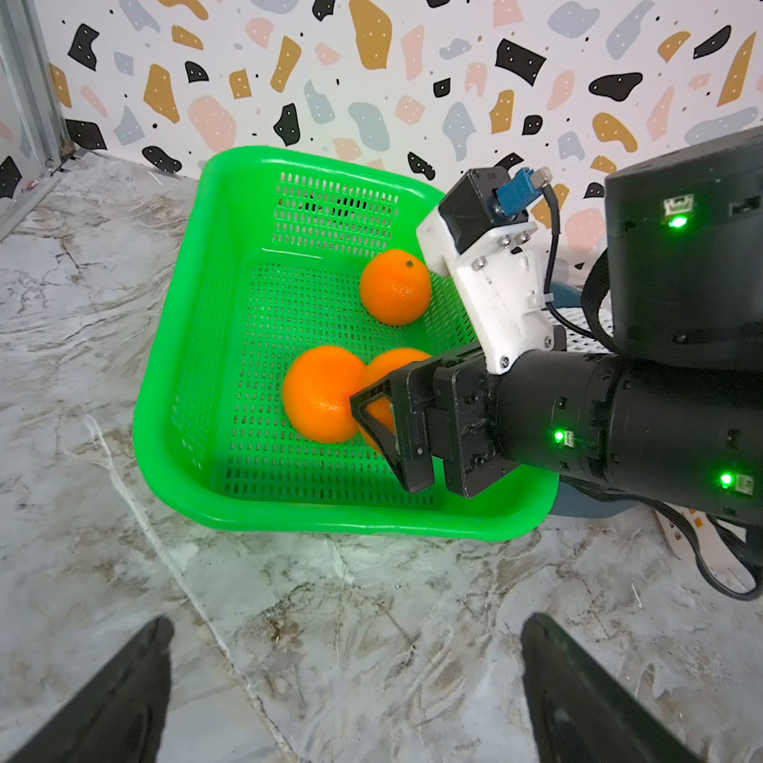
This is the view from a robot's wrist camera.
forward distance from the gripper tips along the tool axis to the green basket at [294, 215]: 42.0 centimetres
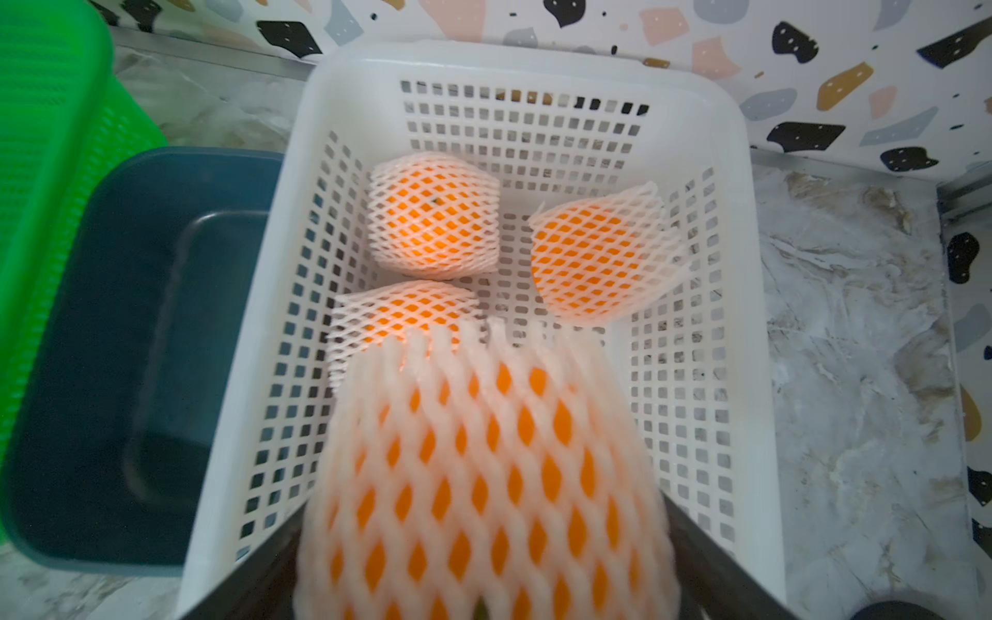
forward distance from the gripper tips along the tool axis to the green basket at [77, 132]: 16.5 centimetres
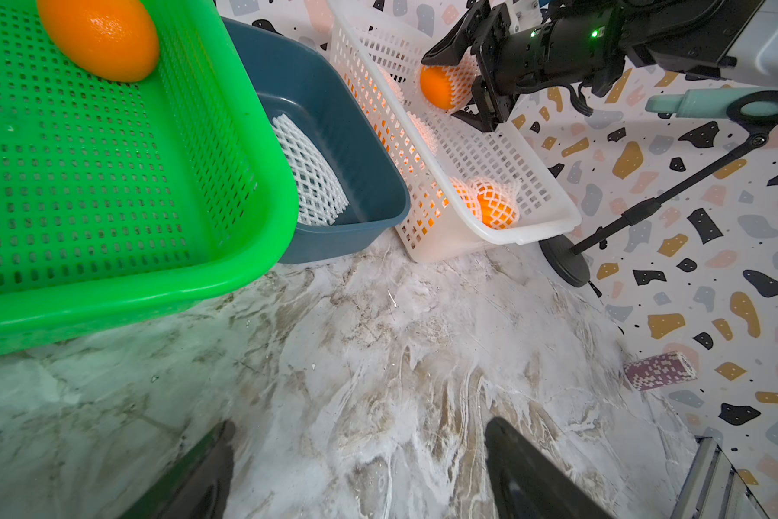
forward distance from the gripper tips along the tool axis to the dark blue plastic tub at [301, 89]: 34.3 centimetres
